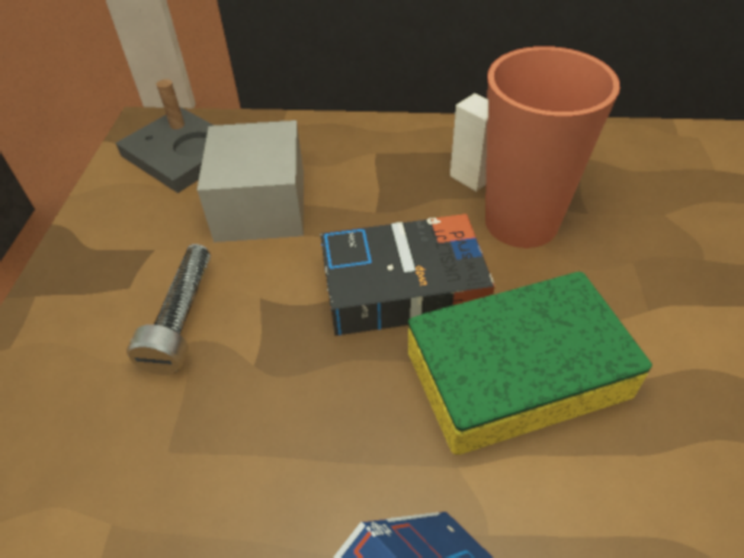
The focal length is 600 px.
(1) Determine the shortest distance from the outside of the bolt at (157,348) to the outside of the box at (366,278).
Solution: 7.0 cm
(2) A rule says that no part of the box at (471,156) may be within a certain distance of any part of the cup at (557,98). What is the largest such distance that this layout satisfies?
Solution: 1.2 cm
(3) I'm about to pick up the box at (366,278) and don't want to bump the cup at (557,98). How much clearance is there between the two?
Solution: 1.8 cm
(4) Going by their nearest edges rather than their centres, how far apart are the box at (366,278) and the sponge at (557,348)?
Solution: 0.9 cm
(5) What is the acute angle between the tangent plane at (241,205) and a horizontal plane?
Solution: 90°
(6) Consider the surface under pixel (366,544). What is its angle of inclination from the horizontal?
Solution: 30°
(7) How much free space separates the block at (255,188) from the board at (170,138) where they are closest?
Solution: 1.3 cm
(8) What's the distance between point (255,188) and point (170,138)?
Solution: 13.3 cm
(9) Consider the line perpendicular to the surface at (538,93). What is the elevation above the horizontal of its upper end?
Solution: 6°
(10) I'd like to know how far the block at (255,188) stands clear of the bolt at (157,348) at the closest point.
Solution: 2.4 cm
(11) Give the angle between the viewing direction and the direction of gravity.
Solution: 41°
